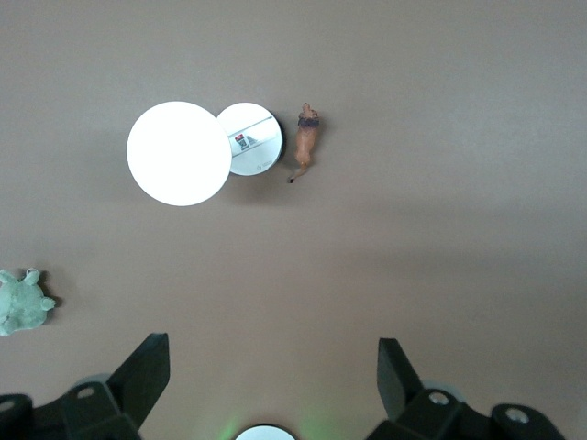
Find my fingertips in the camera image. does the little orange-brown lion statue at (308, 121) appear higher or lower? Higher
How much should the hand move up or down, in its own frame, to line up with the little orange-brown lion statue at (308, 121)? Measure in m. Up 0.184 m
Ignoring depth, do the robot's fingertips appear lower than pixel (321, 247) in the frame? Yes
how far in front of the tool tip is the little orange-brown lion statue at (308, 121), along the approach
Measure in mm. 395 mm
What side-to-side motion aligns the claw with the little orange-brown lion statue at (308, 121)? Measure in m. Right 0.028 m
